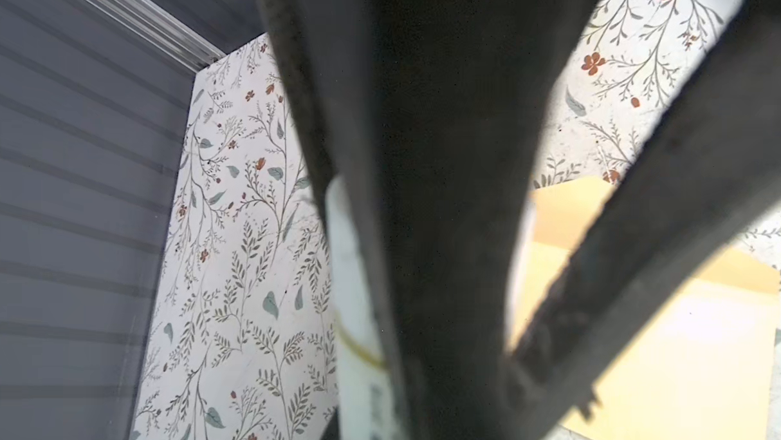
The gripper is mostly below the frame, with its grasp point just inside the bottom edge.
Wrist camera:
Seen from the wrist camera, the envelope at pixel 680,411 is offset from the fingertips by 17 centimeters to the right.
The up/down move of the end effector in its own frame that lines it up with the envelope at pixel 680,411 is 15 centimeters down.
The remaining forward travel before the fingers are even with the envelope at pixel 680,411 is 11 centimeters.
